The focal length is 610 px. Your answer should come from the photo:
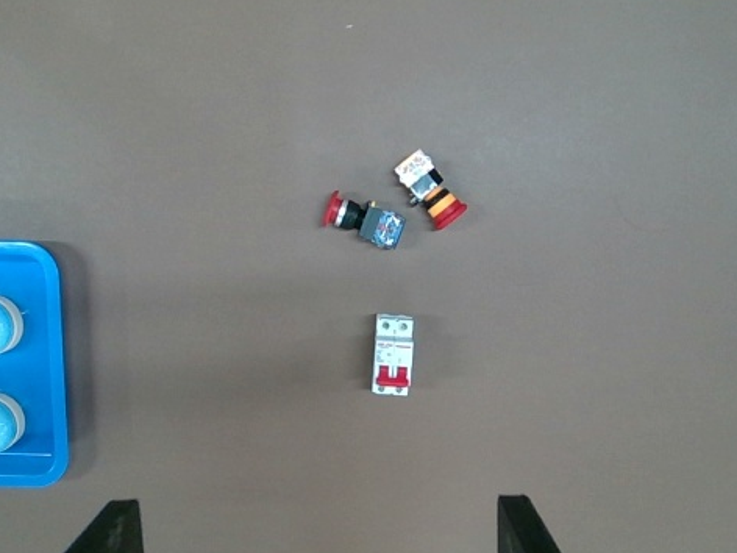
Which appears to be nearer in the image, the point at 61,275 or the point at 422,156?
the point at 422,156

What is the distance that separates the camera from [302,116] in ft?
2.01

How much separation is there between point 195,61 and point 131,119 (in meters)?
0.09

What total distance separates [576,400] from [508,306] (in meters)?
0.13

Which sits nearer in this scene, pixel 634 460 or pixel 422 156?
pixel 422 156

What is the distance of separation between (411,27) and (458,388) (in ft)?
1.22

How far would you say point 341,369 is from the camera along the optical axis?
64.3 centimetres

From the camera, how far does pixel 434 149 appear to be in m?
0.62

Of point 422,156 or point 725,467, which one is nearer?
point 422,156

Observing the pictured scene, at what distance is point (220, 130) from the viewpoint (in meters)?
0.61

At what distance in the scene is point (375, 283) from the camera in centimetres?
63.2

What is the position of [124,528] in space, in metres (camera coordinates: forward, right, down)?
(0.135, -0.056, 0.058)

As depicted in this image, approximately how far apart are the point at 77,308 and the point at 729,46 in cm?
71.9

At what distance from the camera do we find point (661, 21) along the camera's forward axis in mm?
598

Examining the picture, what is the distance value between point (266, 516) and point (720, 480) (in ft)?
1.64

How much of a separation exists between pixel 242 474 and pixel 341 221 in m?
0.30

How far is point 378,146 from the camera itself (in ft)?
2.02

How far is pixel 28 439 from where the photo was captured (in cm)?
65.6

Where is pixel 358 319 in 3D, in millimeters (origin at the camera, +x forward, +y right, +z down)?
(637, -11, 45)

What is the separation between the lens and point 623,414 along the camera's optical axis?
0.65m

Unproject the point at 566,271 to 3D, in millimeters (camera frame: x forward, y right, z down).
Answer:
(629, 204, -5)
